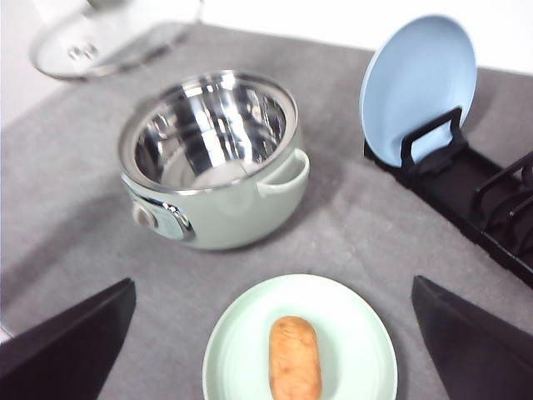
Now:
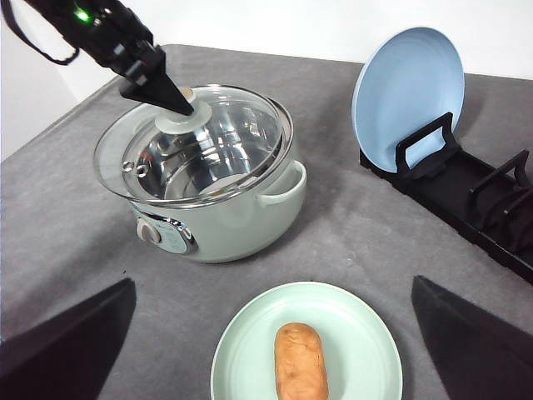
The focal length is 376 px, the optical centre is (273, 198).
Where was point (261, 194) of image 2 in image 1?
[261, 183]
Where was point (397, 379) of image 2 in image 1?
[392, 378]
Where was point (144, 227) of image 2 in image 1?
[140, 210]
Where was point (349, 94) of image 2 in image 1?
[356, 82]
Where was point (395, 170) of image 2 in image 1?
[399, 164]
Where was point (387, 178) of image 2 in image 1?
[391, 172]
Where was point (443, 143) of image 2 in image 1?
[450, 138]
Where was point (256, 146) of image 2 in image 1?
[258, 131]
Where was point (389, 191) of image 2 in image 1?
[392, 185]
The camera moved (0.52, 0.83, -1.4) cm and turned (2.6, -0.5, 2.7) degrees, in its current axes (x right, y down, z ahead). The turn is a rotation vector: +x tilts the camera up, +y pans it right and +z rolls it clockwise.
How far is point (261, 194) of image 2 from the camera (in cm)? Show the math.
Same point in image 1: (261, 183)
Lens distortion: small
Without the rotation = (261, 183) rotated by (-2.6, 0.5, -2.7) degrees = (264, 201)
Parallax in y = 201 - 194 = 7 px, too small to triangulate
Depth by eye ≈ 45.0 cm
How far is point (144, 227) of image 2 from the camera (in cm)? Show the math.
Same point in image 1: (140, 210)
Lens distortion: small
Without the rotation = (140, 210) rotated by (-2.6, 0.5, -2.7) degrees = (144, 233)
Parallax in y = 233 - 227 = 6 px, too small to triangulate
Depth by eye ≈ 47.6 cm
